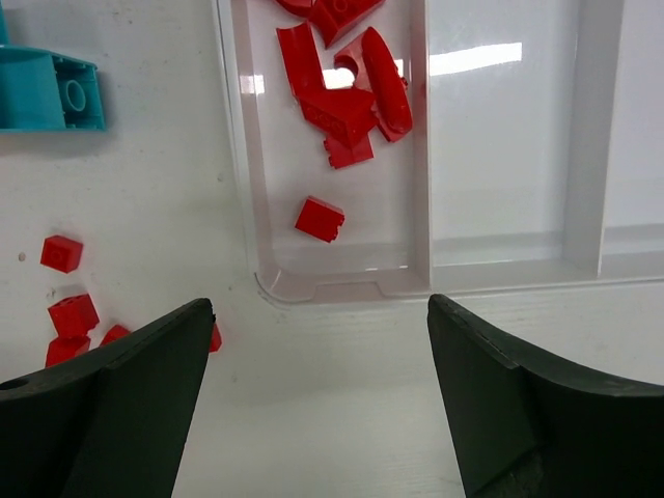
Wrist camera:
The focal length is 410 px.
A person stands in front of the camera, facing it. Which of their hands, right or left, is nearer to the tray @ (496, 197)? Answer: Left.
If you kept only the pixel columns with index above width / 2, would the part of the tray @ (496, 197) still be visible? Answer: Yes.
